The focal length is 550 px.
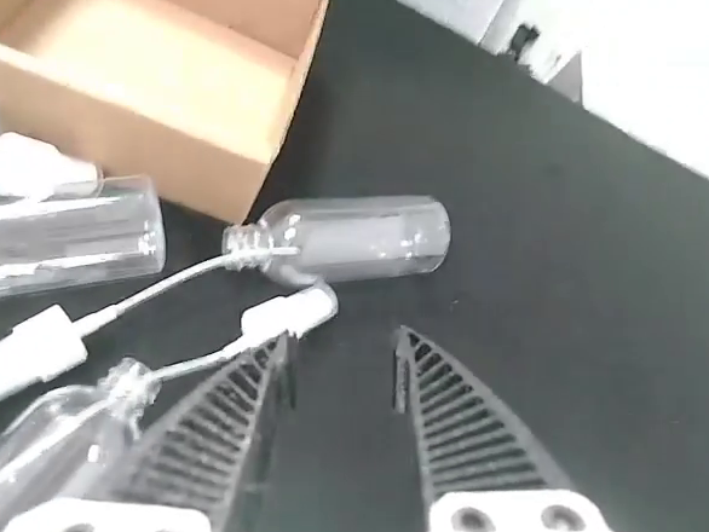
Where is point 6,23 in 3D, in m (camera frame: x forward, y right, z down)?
(0.277, -0.178, -0.124)

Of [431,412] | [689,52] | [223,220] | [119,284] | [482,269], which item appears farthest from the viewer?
[689,52]

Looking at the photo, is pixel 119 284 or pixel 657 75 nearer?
pixel 119 284

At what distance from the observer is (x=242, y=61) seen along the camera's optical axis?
32.3 cm

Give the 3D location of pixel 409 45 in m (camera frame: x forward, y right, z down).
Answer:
(0.394, 0.040, -0.159)

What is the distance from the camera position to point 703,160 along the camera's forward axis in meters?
0.63

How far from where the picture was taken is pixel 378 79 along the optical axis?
0.36 metres

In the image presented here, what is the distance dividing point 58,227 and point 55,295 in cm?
2.9

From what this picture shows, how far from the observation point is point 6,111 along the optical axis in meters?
0.23

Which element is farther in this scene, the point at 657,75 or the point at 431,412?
the point at 657,75

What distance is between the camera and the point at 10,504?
17.8cm

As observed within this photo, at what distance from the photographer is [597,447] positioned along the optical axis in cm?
28.5

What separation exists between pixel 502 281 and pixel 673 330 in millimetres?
123

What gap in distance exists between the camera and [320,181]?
0.30 meters

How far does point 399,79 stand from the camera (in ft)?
1.22

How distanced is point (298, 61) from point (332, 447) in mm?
221

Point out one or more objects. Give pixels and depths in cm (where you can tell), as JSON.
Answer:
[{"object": "black worktop", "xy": [575, 273], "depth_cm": 34.1}, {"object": "clear bottle", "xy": [357, 238]}, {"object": "cardboard box", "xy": [151, 79], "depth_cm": 29.3}]

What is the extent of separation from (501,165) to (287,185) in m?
0.15
